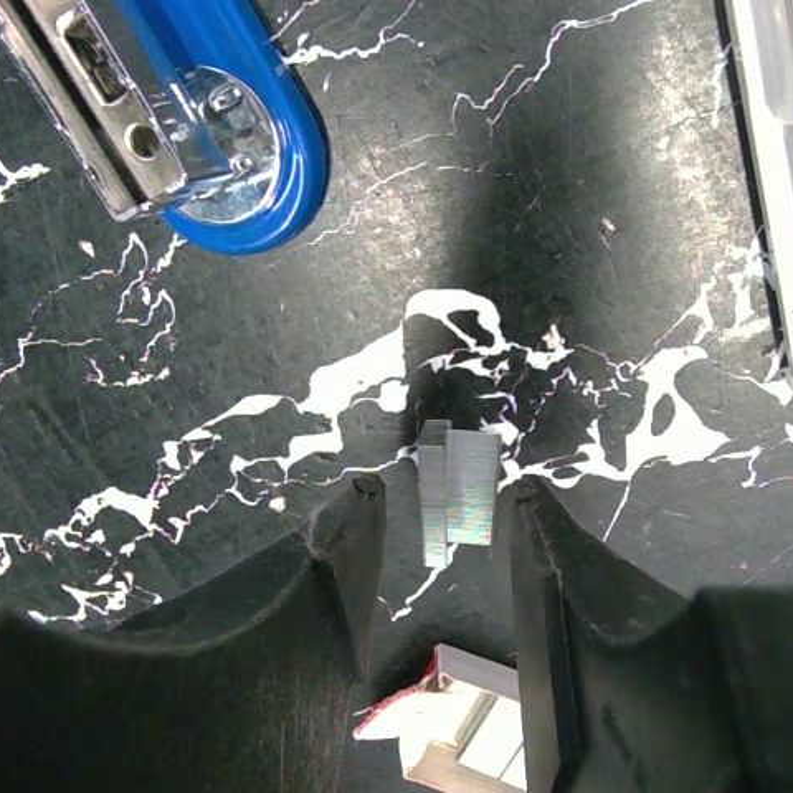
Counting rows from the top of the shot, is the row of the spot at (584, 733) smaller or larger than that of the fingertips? larger
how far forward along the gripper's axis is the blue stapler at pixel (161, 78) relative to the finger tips roughly 3.2 centimetres
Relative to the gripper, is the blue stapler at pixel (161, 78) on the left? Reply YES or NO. YES
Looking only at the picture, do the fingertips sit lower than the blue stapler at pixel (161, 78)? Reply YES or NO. YES
